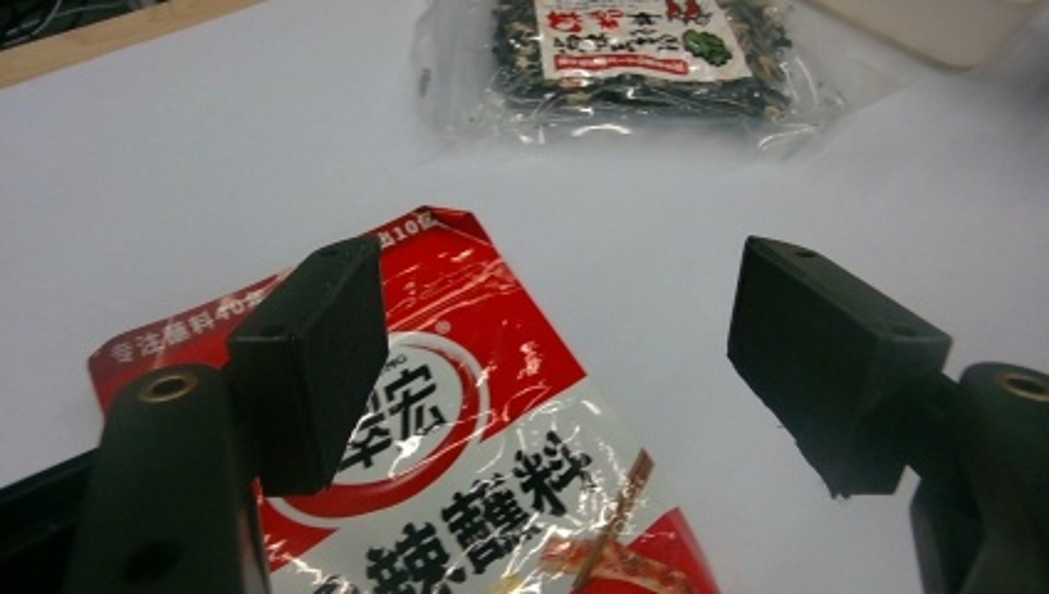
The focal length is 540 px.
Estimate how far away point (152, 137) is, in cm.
28.4
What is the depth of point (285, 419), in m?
0.076
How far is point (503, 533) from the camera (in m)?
0.178
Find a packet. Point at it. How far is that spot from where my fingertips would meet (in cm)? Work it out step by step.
Where the fingertips would meet: pixel (547, 274), depth ≈ 10.8 cm
Packet: pixel (540, 68), depth ≈ 30.5 cm
Forward = object depth - fingertip depth = 30.5 - 10.8 = 19.7 cm
Right of the fingertips ≈ 0.5 cm
Down from the fingertips ≈ -12.6 cm
Distance = √(forward² + right² + down²) = √(19.7² + 0.5² + (-12.6)²) = 23.4 cm
